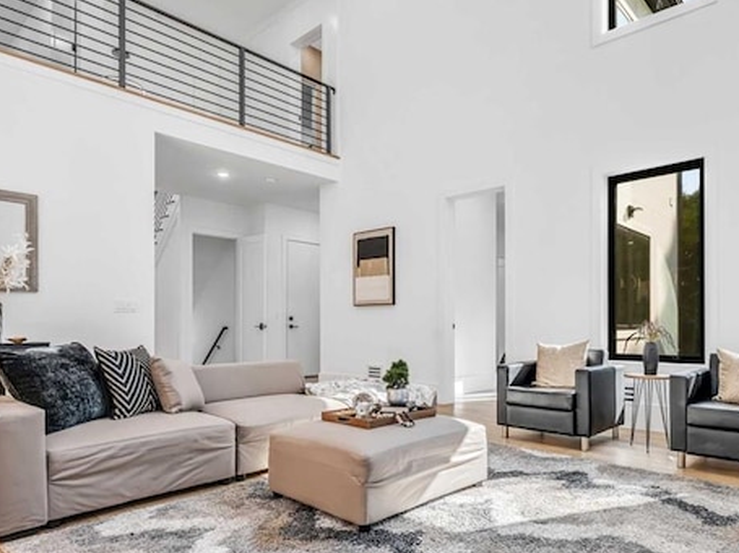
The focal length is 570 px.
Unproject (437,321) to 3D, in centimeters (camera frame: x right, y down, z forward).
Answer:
(76, 50, 631)

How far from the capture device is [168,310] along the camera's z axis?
8.95 metres

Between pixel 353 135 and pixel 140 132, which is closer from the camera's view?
pixel 140 132

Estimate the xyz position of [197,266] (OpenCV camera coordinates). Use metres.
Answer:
(-2.91, -0.17, 10.15)

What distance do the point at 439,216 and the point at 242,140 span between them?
7.77ft

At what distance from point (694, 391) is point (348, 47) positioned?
6.06m

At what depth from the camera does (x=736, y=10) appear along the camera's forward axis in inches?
165

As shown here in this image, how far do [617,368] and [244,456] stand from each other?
281cm

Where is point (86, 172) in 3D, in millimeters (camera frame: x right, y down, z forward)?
(-2543, -944, 5494)

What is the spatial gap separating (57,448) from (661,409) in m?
4.04

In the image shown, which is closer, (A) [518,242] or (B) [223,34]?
(A) [518,242]

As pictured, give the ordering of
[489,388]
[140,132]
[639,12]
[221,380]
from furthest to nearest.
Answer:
[489,388] → [140,132] → [639,12] → [221,380]

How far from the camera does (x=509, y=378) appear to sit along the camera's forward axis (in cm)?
447

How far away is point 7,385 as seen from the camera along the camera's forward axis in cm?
306

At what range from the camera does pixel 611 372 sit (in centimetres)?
418

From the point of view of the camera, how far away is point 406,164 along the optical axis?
22.2 ft

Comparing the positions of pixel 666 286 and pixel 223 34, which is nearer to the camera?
pixel 666 286

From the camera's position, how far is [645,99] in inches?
185

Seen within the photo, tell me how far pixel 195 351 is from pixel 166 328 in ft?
3.27

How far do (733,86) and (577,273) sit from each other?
6.29ft

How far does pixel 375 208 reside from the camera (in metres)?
7.11

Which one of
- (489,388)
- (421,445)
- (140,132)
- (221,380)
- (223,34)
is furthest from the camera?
(223,34)

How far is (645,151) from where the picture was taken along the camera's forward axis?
470cm
